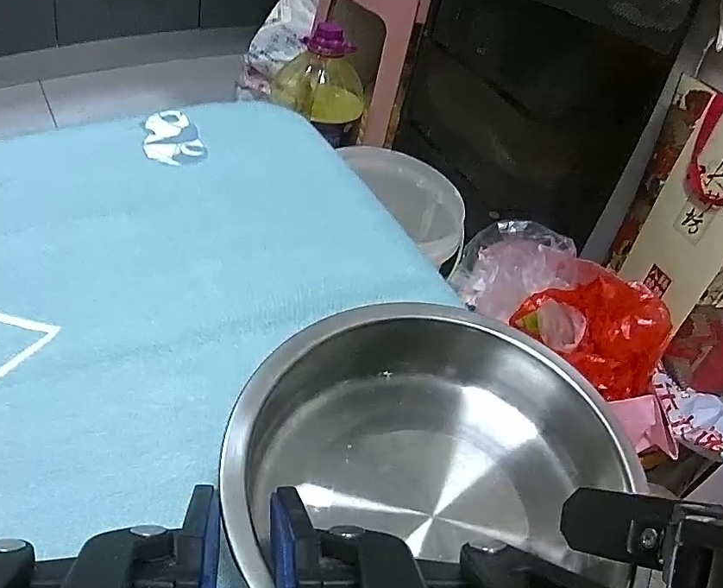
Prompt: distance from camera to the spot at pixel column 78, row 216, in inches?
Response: roughly 11.0 in

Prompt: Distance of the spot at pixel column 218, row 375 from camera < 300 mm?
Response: yep

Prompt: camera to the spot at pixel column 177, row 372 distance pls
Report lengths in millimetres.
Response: roughly 230 mm

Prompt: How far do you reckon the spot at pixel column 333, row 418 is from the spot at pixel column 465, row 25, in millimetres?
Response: roughly 816 mm

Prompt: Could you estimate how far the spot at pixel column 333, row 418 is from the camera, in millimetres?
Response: roughly 206 mm

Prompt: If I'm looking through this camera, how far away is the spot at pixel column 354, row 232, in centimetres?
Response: roughly 31.3 cm

